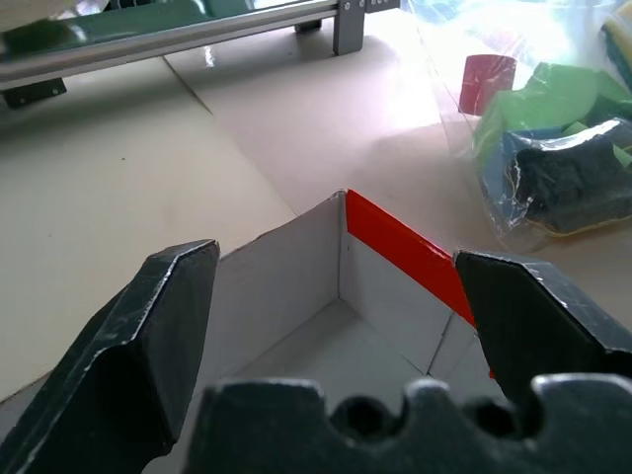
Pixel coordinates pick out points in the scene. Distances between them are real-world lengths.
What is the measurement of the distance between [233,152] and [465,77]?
7.83 inches

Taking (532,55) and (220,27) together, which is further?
(220,27)

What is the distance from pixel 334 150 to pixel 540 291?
292 mm

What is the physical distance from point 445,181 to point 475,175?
2.3cm

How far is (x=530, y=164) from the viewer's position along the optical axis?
26.4 cm

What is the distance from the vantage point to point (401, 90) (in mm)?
426

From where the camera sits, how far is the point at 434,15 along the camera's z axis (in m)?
0.314

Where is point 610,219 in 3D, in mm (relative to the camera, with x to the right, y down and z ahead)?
(213, -13, 276)

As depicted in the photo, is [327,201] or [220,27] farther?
[220,27]

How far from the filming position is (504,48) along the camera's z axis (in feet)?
0.981

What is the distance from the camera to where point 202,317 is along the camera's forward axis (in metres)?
0.085

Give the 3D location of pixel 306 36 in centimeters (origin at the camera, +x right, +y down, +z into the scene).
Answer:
(-0.7, -27.1, 52.0)

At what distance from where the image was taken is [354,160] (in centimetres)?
33.8

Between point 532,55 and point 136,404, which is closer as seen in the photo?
point 136,404

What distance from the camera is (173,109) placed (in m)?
0.393

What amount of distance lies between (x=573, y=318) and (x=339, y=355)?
163mm

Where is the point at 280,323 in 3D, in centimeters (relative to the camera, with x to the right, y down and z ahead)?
(-1.7, 4.7, 21.4)

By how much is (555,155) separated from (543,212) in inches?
1.56

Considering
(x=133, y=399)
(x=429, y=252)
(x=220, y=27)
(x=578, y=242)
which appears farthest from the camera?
(x=220, y=27)

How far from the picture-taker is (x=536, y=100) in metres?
0.276

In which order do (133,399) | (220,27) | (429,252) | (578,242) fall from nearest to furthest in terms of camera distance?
(133,399) → (429,252) → (578,242) → (220,27)

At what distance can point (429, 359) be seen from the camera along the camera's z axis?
0.643 feet
